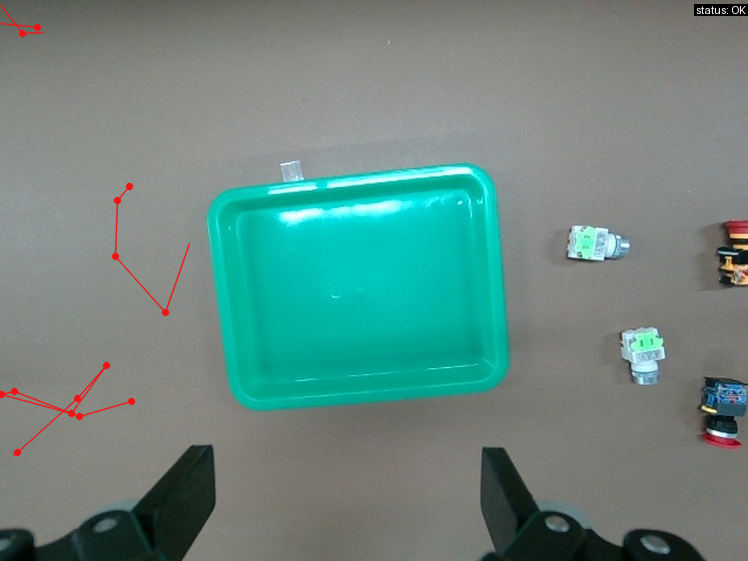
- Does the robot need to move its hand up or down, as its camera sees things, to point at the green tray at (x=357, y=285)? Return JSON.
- {"answer": "up"}
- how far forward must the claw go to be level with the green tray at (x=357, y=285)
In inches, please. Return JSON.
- {"answer_in": 15.5}
